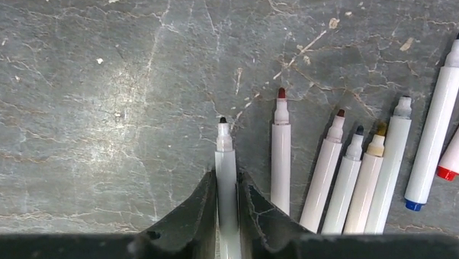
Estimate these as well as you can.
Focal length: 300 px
| L/R of the pen @ (449, 79) w.r.t. gripper | Right |
